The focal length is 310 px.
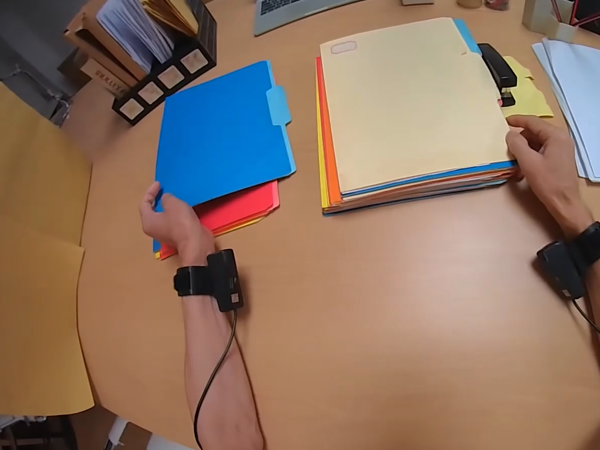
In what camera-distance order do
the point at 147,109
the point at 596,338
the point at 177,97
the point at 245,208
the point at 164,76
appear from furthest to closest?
the point at 147,109 → the point at 164,76 → the point at 177,97 → the point at 245,208 → the point at 596,338

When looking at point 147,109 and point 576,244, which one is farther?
point 147,109

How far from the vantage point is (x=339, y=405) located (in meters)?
0.312

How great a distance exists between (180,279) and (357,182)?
0.250 meters

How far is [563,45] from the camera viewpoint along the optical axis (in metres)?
0.328

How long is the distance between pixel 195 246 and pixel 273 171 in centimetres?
15.3

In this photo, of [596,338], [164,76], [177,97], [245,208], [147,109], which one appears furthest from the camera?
[147,109]

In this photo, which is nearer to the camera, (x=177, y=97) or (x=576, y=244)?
(x=576, y=244)

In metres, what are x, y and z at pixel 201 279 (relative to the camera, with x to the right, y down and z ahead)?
(-0.125, 0.065, 0.374)

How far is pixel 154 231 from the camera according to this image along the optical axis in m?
0.395

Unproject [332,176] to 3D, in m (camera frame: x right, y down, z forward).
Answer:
(0.040, -0.060, 0.381)

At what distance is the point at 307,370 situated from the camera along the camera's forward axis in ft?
1.129

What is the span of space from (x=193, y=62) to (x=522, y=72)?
65.5 cm

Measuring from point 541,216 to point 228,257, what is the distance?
0.389 meters

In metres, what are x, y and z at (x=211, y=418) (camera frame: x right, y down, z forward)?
(-0.115, 0.216, 0.301)

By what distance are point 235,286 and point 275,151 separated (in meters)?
0.207

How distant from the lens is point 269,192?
445 millimetres

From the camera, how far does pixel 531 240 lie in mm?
294

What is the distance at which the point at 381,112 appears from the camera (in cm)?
38.2

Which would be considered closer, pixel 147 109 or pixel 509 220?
pixel 509 220

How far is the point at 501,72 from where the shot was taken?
32.8 centimetres

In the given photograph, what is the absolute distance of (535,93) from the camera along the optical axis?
344 mm

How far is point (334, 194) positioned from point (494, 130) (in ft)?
0.722
